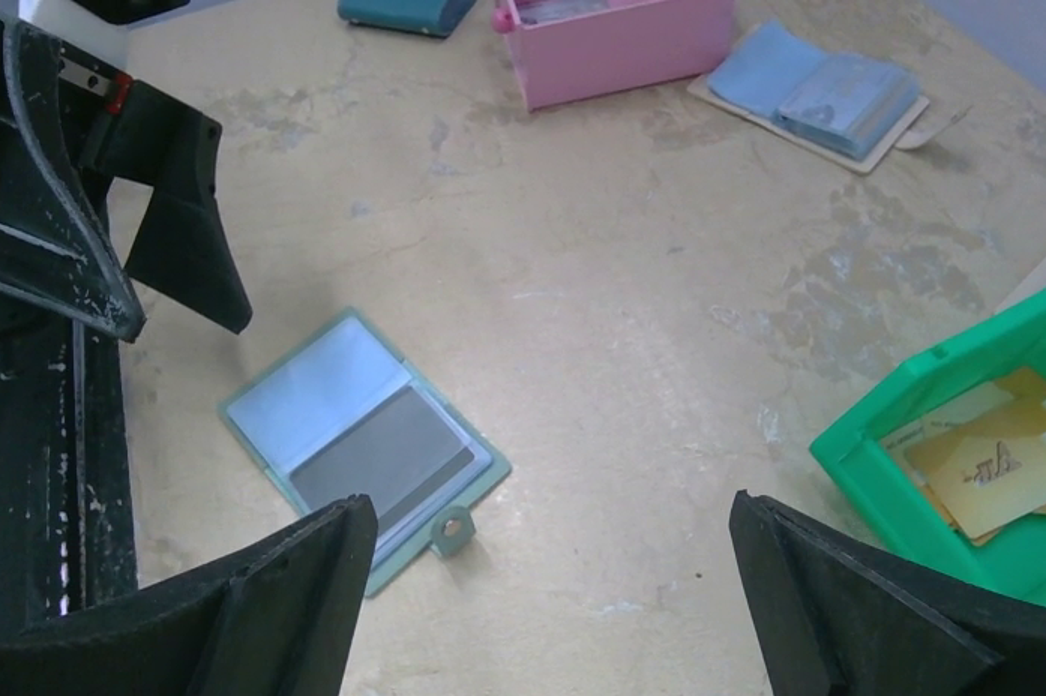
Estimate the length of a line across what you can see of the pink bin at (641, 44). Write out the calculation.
Actual size ≈ 17.4 cm
Edge pixels: (510, 54), (727, 54)
Size in pixels = 727 - 510 = 217 px
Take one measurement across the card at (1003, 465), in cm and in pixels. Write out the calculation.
Actual size ≈ 5.6 cm
Edge pixels: (980, 416), (1027, 513)
Size in pixels = sqrt((1027 - 980)^2 + (513 - 416)^2) = 108 px
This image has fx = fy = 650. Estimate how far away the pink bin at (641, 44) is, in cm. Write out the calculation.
Distance from the camera = focal length * actual size / size in pixels = 650 * 17.4 / 217 = 52.1 cm
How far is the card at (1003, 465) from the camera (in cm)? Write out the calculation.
Distance from the camera = focal length * actual size / size in pixels = 650 * 5.6 / 108 = 33.7 cm
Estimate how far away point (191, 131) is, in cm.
35.2
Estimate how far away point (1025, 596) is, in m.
0.32
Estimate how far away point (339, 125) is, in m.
0.54
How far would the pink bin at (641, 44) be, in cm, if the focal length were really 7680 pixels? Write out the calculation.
Distance from the camera = focal length * actual size / size in pixels = 7680 * 17.4 / 217 = 615.8 cm
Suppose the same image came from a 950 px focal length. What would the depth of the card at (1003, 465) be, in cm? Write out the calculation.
Distance from the camera = focal length * actual size / size in pixels = 950 * 5.6 / 108 = 49.3 cm
